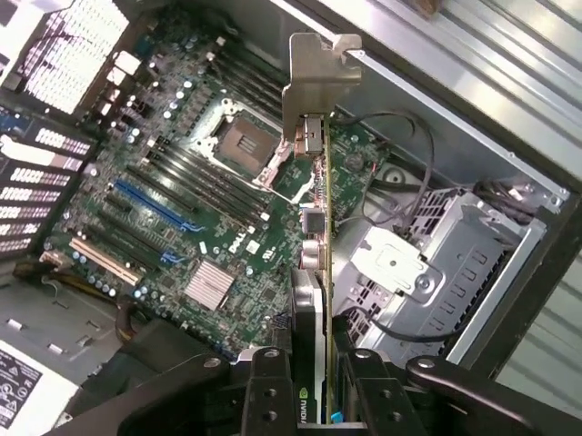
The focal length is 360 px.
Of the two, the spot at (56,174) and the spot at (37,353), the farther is the spot at (56,174).
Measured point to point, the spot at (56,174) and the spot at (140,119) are 11 cm apart.
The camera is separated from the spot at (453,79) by 44 cm.
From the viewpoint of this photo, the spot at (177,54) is 40 cm away.
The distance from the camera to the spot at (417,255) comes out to 34 cm.
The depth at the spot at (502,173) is 31 cm.
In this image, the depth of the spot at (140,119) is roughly 40 cm.
